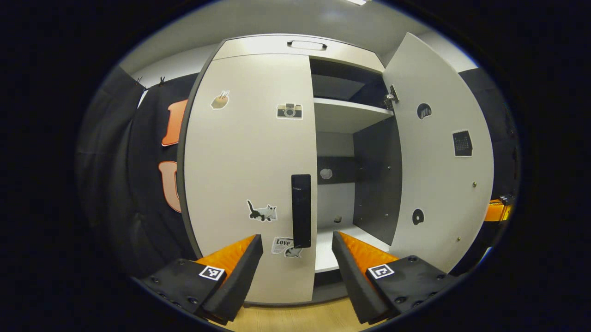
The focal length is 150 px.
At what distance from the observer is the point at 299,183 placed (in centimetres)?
21.7

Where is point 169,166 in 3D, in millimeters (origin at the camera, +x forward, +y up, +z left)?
(568, 11, 657)

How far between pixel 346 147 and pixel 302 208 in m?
0.451

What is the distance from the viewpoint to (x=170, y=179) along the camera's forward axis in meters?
0.572

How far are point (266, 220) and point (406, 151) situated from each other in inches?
14.72

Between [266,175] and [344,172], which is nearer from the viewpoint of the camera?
[266,175]

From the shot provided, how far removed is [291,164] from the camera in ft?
0.830

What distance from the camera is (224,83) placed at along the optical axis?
24.2cm

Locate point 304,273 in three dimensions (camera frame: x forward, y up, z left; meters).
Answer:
(0.258, -0.278, -0.021)

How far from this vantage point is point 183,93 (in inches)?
23.49

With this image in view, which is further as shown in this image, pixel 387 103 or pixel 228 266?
pixel 387 103

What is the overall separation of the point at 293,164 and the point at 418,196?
12.12 inches

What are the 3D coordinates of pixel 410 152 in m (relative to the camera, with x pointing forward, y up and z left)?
(0.282, 0.043, -0.287)

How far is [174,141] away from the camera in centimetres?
57.9

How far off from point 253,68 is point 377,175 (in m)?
0.507

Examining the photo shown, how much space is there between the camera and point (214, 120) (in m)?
0.237

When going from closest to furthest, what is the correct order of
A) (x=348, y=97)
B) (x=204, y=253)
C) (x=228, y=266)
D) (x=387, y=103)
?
(x=228, y=266)
(x=204, y=253)
(x=387, y=103)
(x=348, y=97)

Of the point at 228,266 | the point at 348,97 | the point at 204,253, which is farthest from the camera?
the point at 348,97

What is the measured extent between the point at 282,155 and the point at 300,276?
12.42 inches

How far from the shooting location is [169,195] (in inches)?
22.59

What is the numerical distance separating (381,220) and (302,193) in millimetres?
375

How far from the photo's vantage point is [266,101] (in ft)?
0.827

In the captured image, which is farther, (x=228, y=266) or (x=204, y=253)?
(x=204, y=253)
